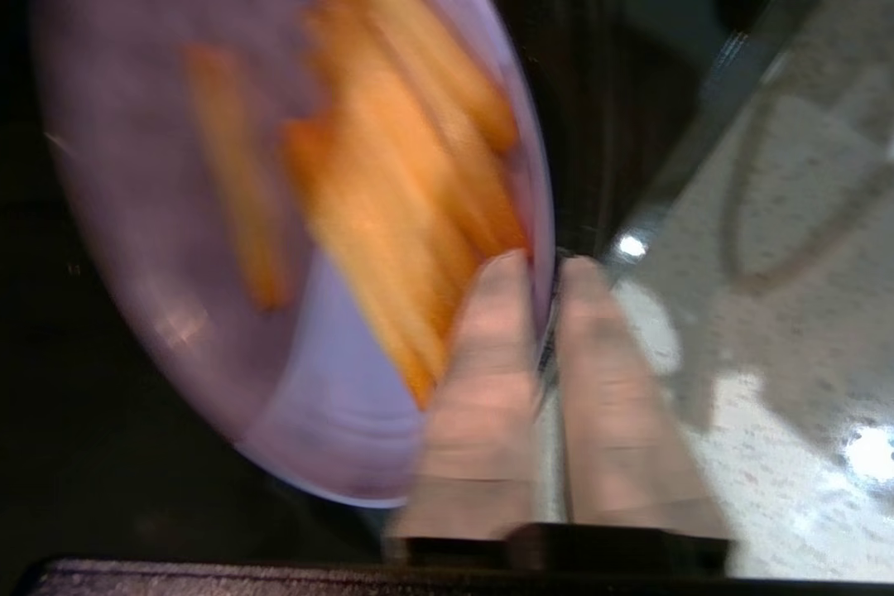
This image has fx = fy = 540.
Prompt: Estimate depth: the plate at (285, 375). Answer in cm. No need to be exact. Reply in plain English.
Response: The camera sees the plate at (285, 375) at a depth of 20 centimeters.

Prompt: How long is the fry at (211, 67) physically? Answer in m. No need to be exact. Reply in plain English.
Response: The physical length of the fry at (211, 67) comes to roughly 0.09 meters.

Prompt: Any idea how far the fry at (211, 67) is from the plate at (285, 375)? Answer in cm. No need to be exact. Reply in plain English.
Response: Straight-line distance, the fry at (211, 67) to the plate at (285, 375): 11 centimeters.

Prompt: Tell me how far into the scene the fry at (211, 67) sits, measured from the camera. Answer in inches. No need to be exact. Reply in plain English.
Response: Relative to the camera, the fry at (211, 67) sits at a depth of 7 inches.

